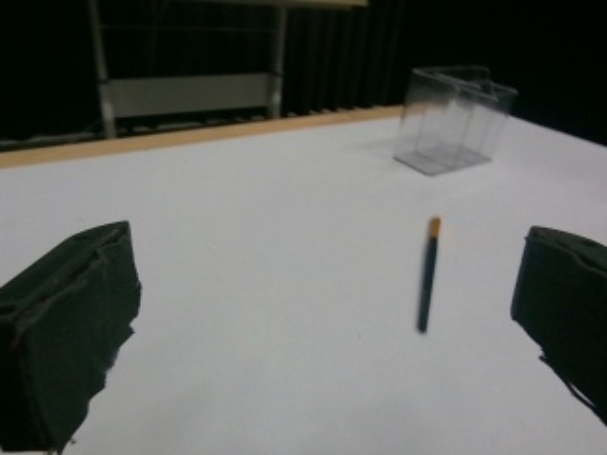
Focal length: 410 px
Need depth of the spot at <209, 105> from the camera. 1.819 metres
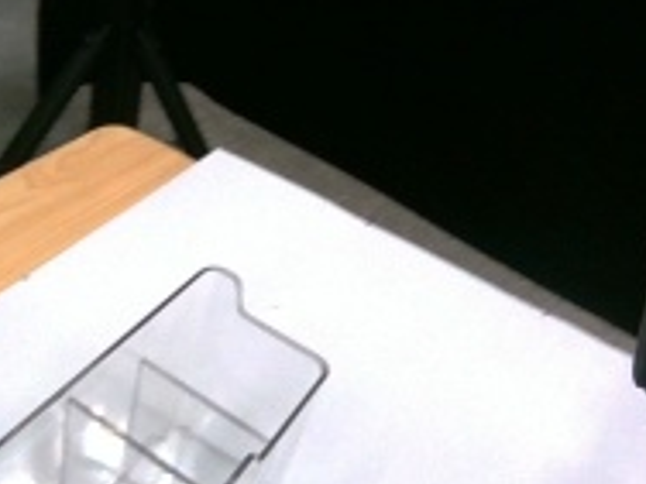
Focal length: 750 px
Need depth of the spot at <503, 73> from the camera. 1.253 metres
